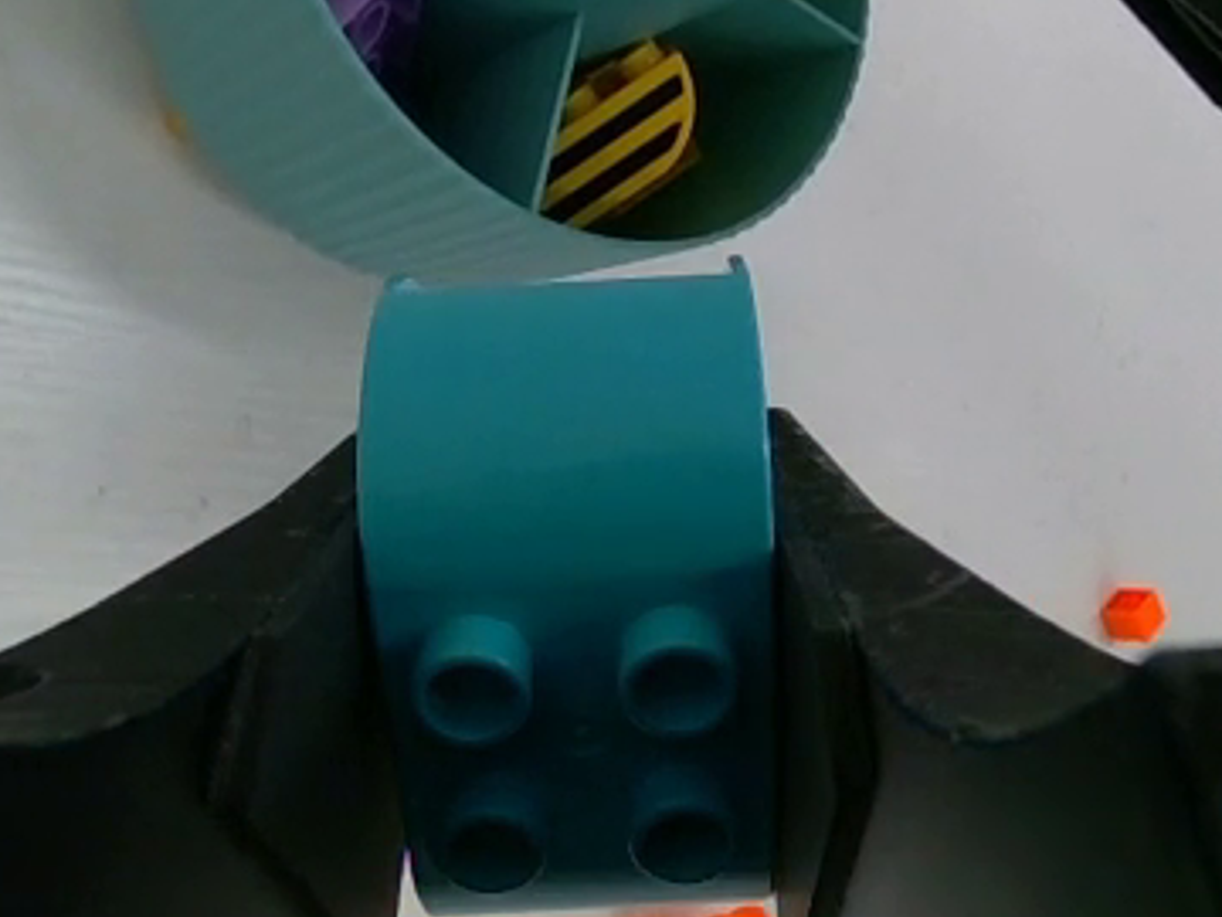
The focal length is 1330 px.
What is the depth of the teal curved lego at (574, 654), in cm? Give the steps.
Physical span: about 5.3 cm
Edges: (552, 287), (589, 904)
Span in pixels = sqrt((589 - 552)^2 + (904 - 287)^2) = 618 px
Depth = focal length * physical span / span in pixels = 1330 * 5.3 / 618 = 11.4 cm
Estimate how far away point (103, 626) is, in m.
0.09
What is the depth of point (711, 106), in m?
0.32
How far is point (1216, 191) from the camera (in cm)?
60.0
